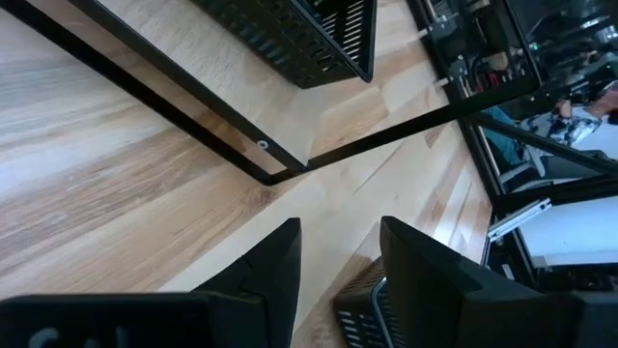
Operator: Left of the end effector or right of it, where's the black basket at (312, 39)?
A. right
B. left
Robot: B.
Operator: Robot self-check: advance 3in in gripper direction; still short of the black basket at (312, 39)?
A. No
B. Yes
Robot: B.
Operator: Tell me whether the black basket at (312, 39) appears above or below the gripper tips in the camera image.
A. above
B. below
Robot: A.
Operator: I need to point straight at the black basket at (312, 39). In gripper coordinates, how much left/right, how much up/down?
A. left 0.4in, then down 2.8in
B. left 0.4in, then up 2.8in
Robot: B.
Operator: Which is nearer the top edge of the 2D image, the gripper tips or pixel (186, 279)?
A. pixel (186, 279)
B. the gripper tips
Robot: B.
